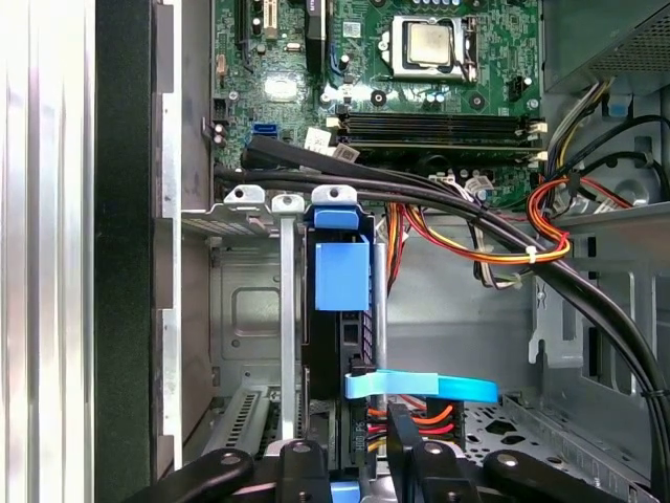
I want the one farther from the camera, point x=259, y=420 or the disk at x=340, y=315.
Point x=259, y=420
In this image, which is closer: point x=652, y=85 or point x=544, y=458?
Point x=544, y=458
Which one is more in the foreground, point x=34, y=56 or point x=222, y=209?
Point x=222, y=209
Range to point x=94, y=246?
13.7 centimetres
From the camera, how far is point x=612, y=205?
27.3 centimetres
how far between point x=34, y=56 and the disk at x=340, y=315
31.7 centimetres
